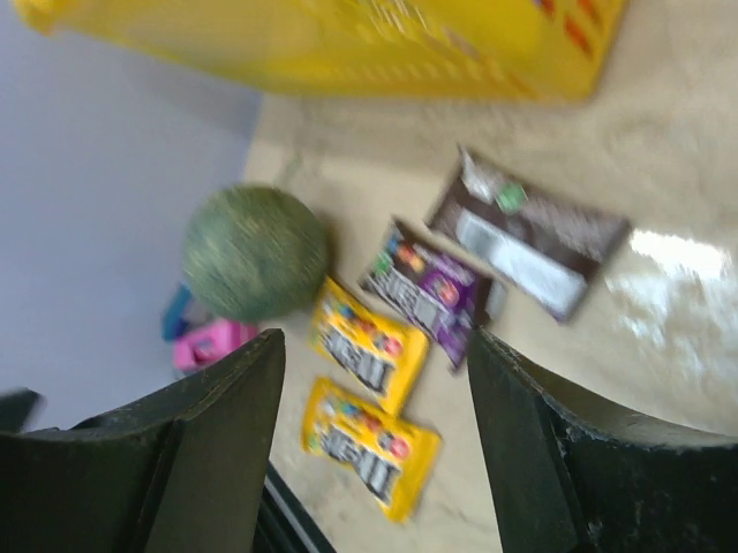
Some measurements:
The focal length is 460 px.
(1) After turning this image 90 degrees to the left, is the green netted melon at (255, 262) in the top or bottom half?
Solution: bottom
(2) To crop this photo so the yellow packet at (390, 452) is cut out but the green netted melon at (255, 262) stays in, which side should be trimmed: right or left?
Solution: right
